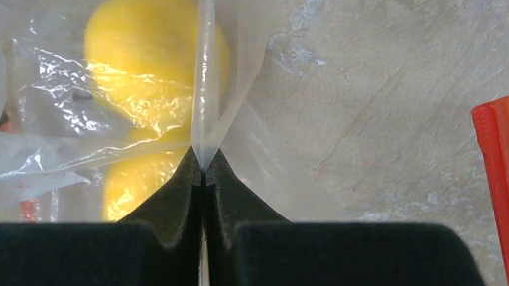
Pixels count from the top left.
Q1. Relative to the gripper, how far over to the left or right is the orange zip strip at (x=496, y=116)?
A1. Right: 85 mm.

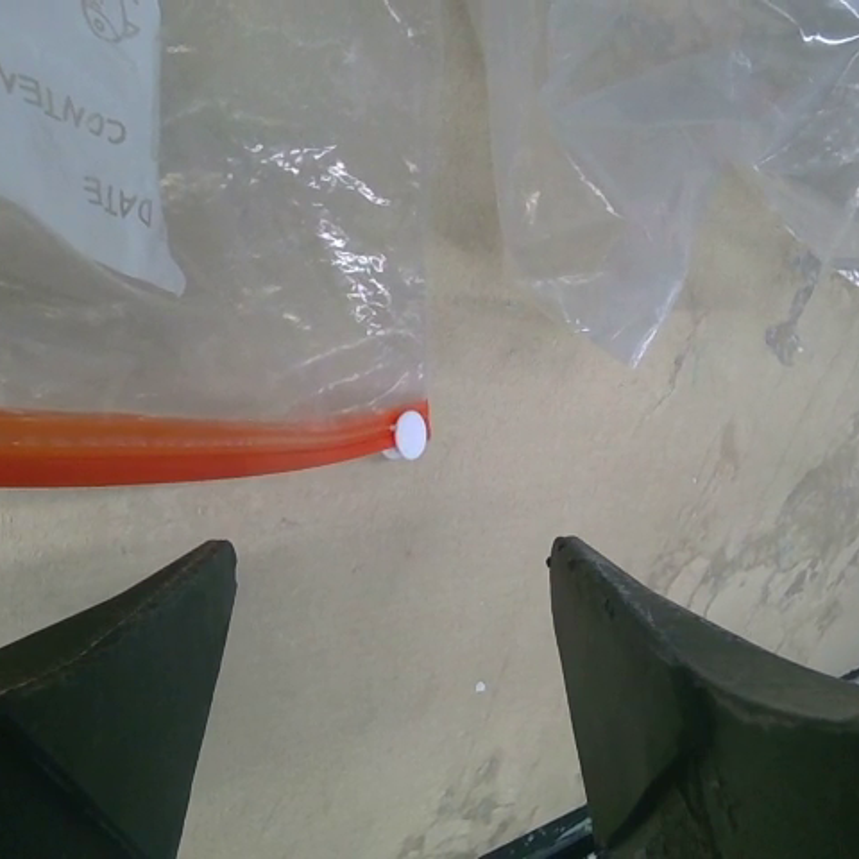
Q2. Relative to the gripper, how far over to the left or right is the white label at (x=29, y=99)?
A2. Left: 44 mm.

